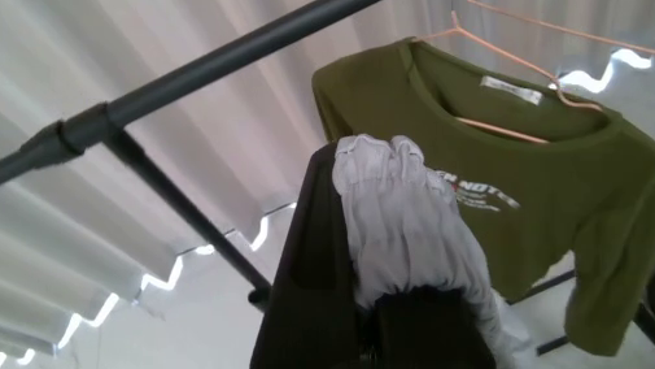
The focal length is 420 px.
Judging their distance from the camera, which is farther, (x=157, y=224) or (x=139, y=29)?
(x=157, y=224)

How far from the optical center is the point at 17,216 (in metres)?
1.205

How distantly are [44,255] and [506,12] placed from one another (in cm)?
164.0

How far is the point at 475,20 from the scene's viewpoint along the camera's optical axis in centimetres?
123.2

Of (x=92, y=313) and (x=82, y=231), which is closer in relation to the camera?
(x=82, y=231)

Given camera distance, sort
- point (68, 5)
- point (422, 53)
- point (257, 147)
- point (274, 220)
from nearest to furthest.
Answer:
point (422, 53) → point (68, 5) → point (257, 147) → point (274, 220)

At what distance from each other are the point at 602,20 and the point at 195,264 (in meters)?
1.683

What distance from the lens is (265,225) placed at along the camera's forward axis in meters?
1.638

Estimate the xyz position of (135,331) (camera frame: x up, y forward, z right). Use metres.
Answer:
(-0.545, 1.539, -0.712)

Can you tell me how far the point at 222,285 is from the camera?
5.075ft

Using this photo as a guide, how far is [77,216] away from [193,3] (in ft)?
2.555

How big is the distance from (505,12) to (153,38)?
1011mm

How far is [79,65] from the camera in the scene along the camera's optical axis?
3.198 ft

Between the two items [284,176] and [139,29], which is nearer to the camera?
[139,29]

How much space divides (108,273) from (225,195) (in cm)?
52.9

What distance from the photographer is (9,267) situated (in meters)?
1.307

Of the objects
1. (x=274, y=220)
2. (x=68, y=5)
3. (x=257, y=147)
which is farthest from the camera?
(x=274, y=220)

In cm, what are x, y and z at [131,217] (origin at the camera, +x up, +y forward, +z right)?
(-11.7, 145.5, -69.2)

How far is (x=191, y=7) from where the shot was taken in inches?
39.01

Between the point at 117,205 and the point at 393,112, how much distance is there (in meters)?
1.221

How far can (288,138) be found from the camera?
1.407m

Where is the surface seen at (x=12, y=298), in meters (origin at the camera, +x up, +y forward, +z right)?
(-0.391, 1.396, -1.083)

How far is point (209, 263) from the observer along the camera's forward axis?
1.618 metres
